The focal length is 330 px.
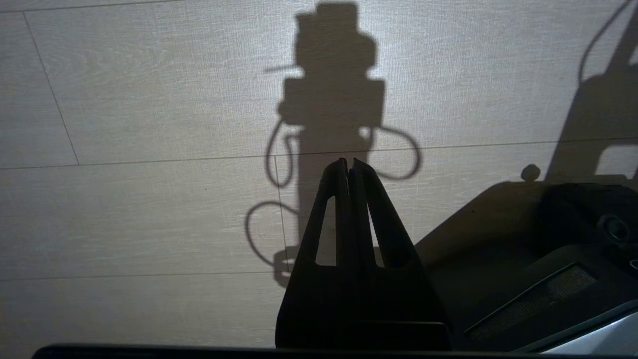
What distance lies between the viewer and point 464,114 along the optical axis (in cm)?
42.6

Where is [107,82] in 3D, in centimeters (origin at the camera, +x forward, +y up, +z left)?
(41.9, 13.1, 27.8)

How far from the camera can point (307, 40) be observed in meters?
0.395

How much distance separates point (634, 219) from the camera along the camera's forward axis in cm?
33.4

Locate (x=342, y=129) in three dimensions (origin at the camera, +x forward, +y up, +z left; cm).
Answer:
(43.6, 7.2, -3.1)

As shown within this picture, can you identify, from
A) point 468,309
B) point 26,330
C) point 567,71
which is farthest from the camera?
point 26,330

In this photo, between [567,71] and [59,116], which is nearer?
[567,71]

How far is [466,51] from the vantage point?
396 millimetres

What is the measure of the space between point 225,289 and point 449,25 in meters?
0.511

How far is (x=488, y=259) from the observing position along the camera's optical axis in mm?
469

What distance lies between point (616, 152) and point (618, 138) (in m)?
0.020

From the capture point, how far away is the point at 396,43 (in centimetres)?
39.4

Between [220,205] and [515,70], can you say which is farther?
[220,205]

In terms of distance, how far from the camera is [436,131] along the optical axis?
17.11 inches

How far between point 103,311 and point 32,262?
14.0 centimetres

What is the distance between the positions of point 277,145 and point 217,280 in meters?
0.259

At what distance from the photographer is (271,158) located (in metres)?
0.453

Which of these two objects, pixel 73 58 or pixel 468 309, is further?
pixel 73 58

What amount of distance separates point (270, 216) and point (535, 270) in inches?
13.20

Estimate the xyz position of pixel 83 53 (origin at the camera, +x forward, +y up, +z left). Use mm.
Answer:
(406, 165, 299)

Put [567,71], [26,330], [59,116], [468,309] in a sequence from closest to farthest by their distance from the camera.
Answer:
[468,309] → [567,71] → [59,116] → [26,330]

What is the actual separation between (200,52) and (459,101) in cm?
33.7

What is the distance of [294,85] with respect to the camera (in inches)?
16.35
